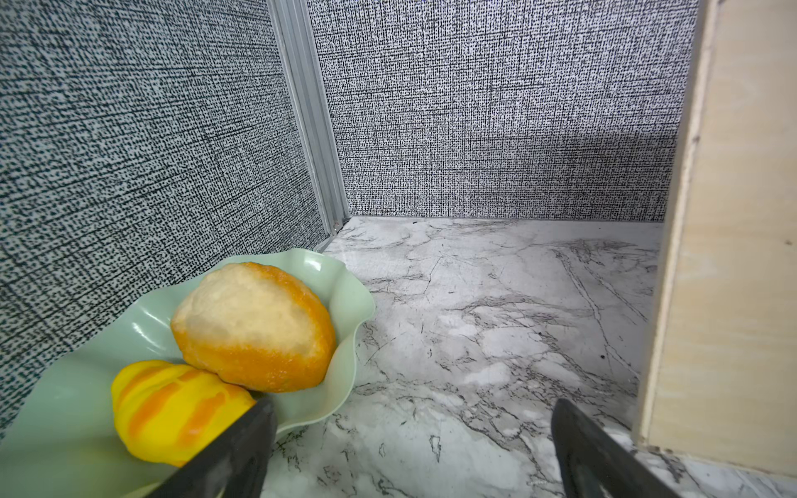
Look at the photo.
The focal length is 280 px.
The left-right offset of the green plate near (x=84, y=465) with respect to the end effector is 19 centimeters to the left.
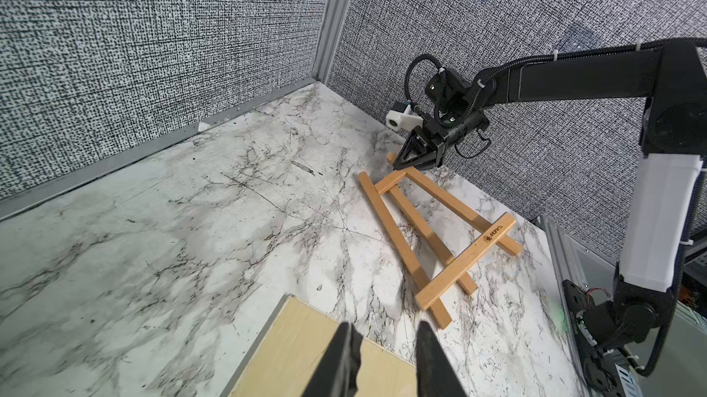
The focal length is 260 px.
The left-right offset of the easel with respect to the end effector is 7 centimeters to the right.
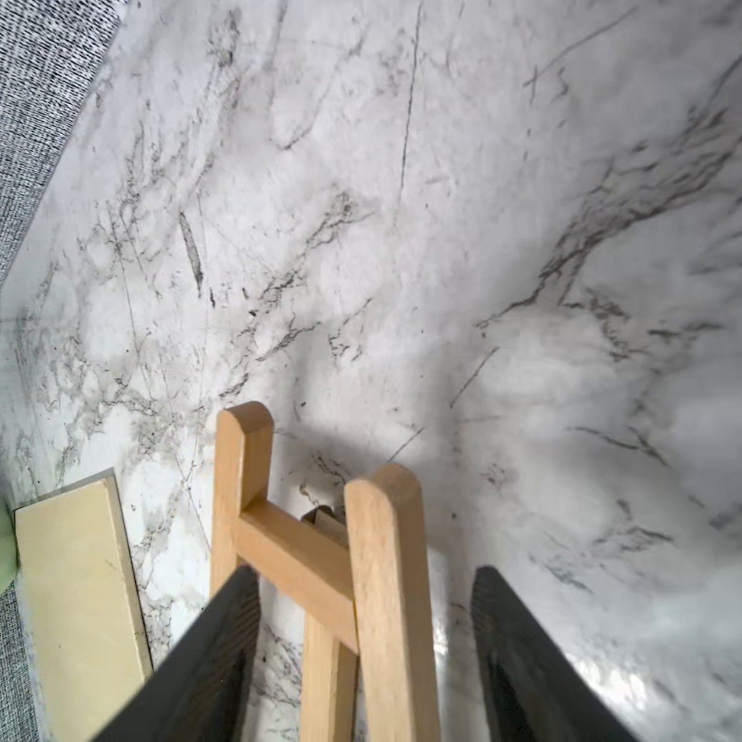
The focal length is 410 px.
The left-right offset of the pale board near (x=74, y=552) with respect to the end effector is 29 centimeters to the left.
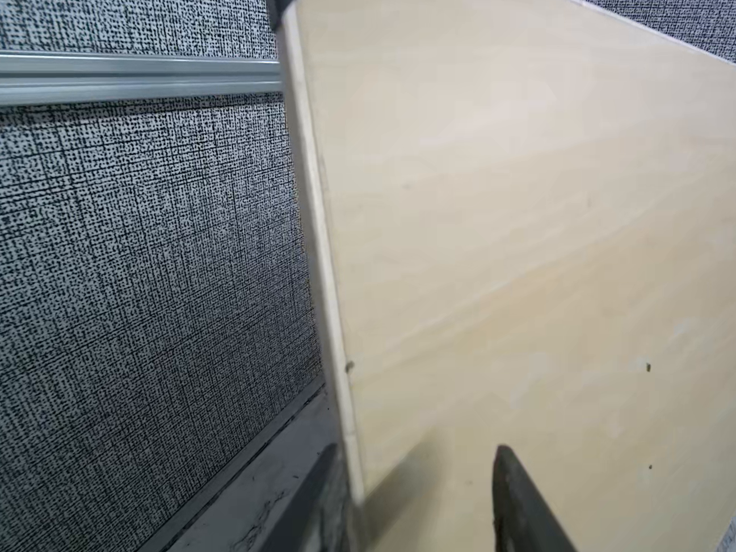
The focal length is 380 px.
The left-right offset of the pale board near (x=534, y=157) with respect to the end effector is 4 centimeters to the right.
